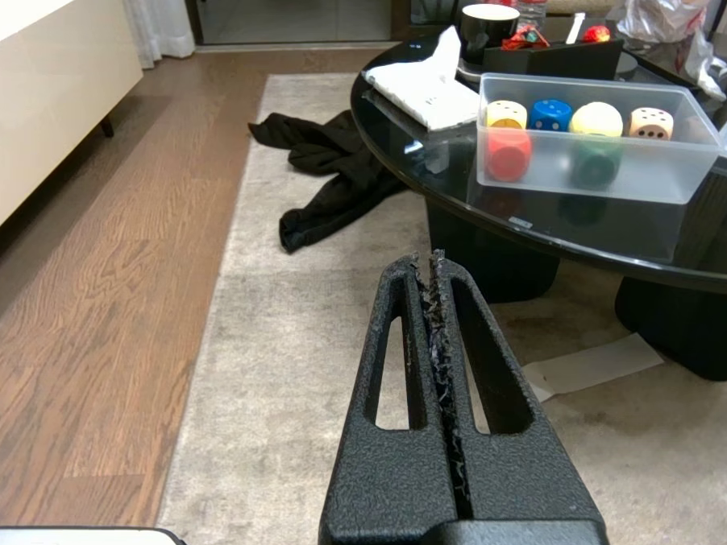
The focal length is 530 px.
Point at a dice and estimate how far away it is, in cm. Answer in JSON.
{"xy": [650, 119], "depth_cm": 64.4}
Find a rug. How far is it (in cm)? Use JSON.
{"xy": [717, 485], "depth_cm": 77.8}
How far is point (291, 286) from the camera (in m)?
1.111
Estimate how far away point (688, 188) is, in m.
0.577
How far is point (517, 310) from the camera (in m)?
1.056
